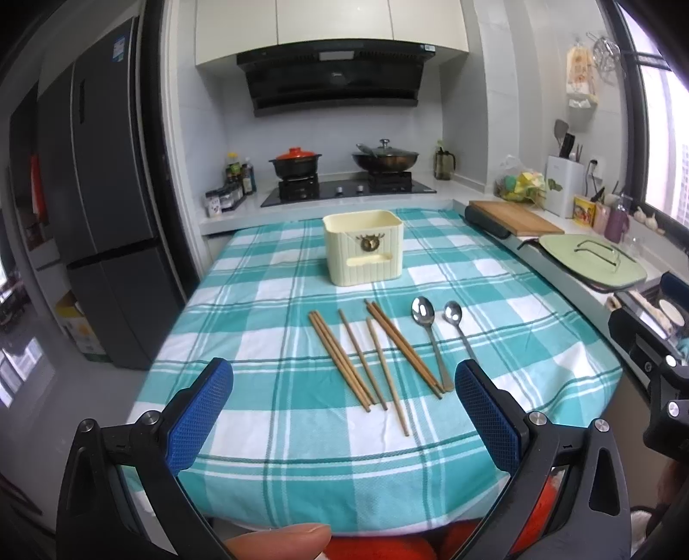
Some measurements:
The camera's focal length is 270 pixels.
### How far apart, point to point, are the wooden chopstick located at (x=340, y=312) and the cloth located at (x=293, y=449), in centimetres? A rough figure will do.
28cm

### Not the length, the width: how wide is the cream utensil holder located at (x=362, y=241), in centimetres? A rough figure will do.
16cm

